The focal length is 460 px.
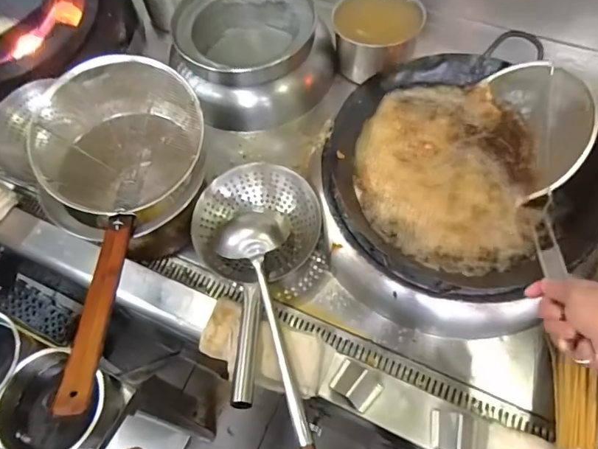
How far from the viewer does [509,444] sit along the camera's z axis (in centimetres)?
67.7

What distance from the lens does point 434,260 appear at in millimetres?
684

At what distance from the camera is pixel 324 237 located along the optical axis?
811 mm

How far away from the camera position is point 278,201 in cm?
87.2

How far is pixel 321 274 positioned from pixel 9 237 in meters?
0.621

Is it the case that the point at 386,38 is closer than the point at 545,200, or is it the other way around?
the point at 545,200

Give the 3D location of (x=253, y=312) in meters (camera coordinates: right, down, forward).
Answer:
(-0.074, 0.142, 0.746)

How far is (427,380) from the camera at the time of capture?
76.6 centimetres

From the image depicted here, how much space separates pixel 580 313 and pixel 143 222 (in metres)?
0.620

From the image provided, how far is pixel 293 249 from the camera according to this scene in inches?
33.26

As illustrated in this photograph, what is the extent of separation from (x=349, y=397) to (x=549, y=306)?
1.015 feet

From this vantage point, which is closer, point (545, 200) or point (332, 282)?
point (545, 200)

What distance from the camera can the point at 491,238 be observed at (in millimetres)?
695

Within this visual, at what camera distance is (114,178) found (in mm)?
846

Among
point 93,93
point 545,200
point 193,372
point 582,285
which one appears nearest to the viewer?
point 582,285

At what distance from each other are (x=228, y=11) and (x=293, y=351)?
2.455 feet

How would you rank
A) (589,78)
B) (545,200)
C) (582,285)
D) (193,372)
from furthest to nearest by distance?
(193,372) → (589,78) → (545,200) → (582,285)

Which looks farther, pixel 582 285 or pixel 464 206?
pixel 464 206

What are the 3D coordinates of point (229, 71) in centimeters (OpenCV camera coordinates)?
(-14.7, -32.3, 97.5)

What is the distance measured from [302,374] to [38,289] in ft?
4.145

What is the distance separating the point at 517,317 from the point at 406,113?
0.442 meters

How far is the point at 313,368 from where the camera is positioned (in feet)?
2.351

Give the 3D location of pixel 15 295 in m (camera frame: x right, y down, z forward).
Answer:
(-0.946, 0.237, 1.534)
